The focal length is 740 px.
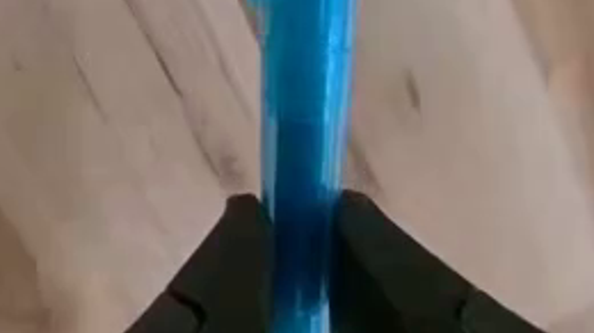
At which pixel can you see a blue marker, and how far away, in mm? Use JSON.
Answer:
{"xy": [302, 30], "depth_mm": 84}

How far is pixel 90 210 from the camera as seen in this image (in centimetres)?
14.2

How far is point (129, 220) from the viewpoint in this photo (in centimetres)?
14.3

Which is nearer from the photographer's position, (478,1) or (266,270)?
(266,270)

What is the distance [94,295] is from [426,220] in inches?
2.64

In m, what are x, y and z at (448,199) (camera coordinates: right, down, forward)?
(0.029, 0.006, 0.148)

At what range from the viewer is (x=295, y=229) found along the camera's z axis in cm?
9.8

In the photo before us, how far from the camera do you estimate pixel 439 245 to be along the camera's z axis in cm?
15.1

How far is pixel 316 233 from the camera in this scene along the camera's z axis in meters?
0.10

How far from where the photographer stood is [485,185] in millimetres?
148

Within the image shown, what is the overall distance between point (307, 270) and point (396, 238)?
14 mm

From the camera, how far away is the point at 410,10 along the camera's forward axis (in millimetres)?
136

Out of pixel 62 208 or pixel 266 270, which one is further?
pixel 62 208

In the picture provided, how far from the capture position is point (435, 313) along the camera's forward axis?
0.07m

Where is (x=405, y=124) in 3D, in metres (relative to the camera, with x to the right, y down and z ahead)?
(0.020, -0.008, 0.143)

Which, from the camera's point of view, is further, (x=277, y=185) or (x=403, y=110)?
(x=403, y=110)

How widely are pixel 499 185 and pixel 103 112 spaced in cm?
7.7
